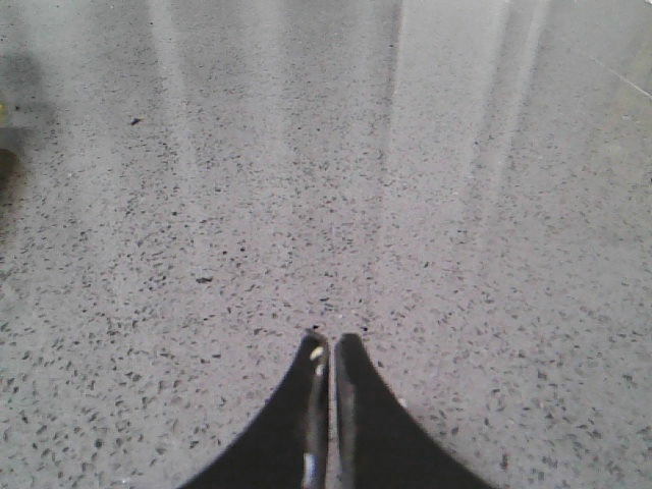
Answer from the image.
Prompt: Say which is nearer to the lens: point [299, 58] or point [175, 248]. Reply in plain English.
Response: Weighing point [299, 58] against point [175, 248] for camera distance, the nearer is point [175, 248].

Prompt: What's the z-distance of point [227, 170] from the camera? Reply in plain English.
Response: In this image, the depth of point [227, 170] is roughly 26.0 centimetres.

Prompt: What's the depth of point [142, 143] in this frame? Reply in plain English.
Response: From the viewpoint of this photo, point [142, 143] is 28.0 centimetres away.

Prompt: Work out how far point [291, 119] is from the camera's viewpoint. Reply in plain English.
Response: Looking through the camera, point [291, 119] is about 31.1 centimetres away.

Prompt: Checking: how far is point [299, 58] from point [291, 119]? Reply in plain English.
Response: Measured in 3D, the distance from point [299, 58] to point [291, 119] is 11.6 centimetres.

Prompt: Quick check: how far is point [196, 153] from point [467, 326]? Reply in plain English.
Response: The real-world distance between point [196, 153] and point [467, 326] is approximately 17.2 centimetres.

